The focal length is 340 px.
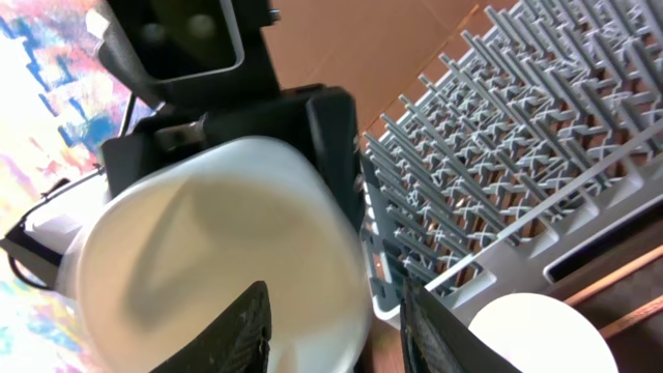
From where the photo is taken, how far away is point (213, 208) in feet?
0.343

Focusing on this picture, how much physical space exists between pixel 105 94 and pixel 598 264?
96.9 centimetres

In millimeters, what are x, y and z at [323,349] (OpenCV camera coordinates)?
(-2, 54, 111)

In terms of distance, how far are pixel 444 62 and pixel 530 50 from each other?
0.541 feet

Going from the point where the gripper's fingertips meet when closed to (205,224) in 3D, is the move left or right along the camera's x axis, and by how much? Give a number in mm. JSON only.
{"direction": "left", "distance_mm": 39}

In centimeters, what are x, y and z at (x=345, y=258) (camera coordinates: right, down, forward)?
(0.5, 2.3, 10.7)

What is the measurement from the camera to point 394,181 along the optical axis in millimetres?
600

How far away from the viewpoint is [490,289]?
1.127 feet

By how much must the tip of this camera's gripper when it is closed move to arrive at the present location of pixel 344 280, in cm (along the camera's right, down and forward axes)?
(0.5, -0.4, 1.4)

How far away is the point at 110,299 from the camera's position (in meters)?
0.093

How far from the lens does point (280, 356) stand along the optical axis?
110mm

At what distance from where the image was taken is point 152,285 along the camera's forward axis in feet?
0.342

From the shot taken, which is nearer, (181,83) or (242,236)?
(242,236)

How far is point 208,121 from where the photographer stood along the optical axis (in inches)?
5.75

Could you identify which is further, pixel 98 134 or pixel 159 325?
pixel 98 134

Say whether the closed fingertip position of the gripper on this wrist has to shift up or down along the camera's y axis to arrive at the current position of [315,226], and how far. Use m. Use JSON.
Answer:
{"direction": "up", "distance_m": 0.022}

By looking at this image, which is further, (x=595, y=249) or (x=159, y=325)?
(x=595, y=249)

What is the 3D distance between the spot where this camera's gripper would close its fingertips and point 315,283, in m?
0.017

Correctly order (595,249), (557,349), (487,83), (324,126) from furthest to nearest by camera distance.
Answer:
(487,83) > (595,249) > (557,349) > (324,126)

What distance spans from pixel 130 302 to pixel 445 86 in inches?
27.47

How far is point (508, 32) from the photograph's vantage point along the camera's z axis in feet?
1.958

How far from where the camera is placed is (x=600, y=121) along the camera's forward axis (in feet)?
1.255

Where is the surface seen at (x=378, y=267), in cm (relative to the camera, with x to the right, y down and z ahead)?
(7.0, 11.6, 46.9)

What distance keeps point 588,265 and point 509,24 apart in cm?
46.5

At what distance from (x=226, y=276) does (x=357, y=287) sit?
0.045m

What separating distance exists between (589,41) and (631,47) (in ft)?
0.319

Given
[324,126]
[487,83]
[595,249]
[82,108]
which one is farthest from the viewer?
[82,108]
